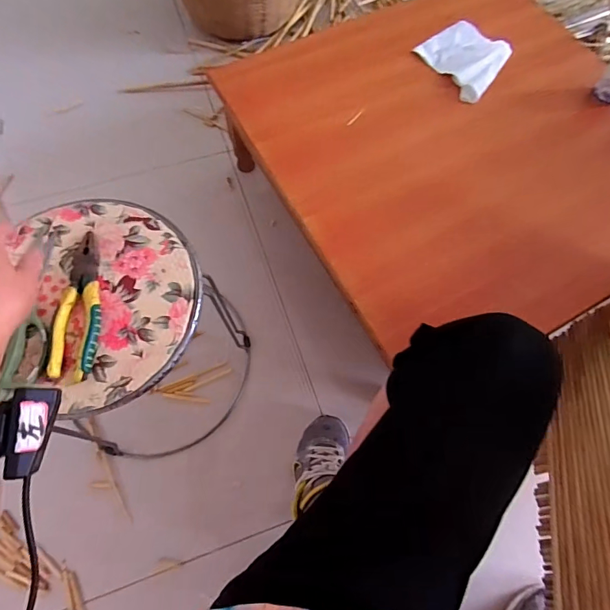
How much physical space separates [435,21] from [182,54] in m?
0.653

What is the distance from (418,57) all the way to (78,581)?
1092mm

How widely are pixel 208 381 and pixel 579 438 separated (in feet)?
2.010

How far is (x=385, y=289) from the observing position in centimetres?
59.9

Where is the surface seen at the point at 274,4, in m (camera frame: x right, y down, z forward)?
(-0.077, -0.752, 1.025)

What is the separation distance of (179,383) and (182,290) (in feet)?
1.079

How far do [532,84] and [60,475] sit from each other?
3.601 ft

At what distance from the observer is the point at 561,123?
0.734 meters

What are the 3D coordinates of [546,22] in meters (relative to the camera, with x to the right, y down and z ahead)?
(0.482, -0.564, 0.818)

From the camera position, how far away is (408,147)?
0.682m

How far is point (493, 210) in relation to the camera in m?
0.653

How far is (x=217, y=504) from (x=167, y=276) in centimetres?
45.5

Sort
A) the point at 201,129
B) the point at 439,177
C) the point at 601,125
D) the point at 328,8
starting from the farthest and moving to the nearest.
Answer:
the point at 328,8 → the point at 201,129 → the point at 601,125 → the point at 439,177

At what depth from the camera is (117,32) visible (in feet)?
3.677

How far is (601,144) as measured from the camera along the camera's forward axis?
727mm

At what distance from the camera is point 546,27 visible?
2.654ft

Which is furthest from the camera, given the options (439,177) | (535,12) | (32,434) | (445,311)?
(535,12)

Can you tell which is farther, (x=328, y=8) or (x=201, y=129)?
(x=328, y=8)

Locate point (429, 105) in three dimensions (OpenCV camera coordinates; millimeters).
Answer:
(222, -355, 727)

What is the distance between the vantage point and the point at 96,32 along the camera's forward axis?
1118mm

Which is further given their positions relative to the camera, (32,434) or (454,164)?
(454,164)

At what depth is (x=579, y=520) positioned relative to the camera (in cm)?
51.1

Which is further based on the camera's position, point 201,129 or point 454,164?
point 201,129
